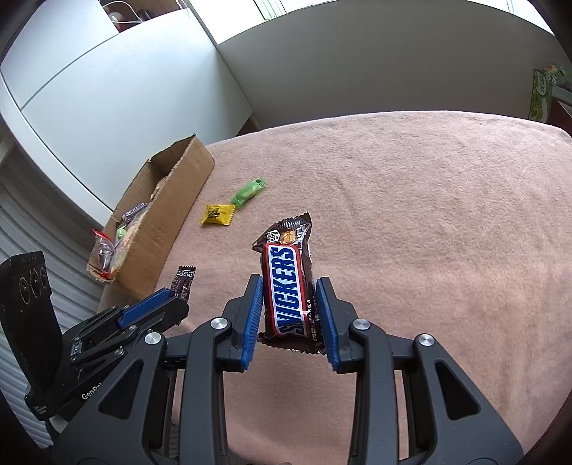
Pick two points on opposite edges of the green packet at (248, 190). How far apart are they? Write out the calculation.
Real span ≈ 4.7 cm
Edges: (233, 204), (263, 179)
Span in pixels = √((263 − 233)² + (204 − 179)²) = 39 px
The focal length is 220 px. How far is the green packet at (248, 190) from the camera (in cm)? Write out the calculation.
Distance from the camera = focal length × real span / span in pixels = 220 × 4.7 / 39 = 26.5 cm
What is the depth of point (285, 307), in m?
0.103
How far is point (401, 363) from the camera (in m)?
0.062
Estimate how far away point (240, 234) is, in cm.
23.2
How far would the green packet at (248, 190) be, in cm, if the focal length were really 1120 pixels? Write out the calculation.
Distance from the camera = focal length × real span / span in pixels = 1120 × 4.7 / 39 = 135.0 cm
